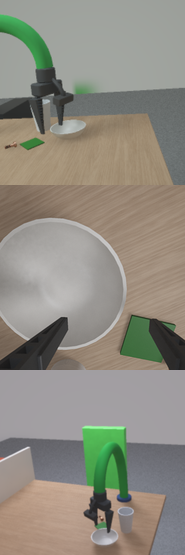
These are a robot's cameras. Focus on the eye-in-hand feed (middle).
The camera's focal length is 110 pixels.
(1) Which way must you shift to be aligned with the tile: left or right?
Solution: right
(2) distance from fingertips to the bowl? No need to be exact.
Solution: 3 inches
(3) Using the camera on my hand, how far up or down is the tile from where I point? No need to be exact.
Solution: 2 inches down
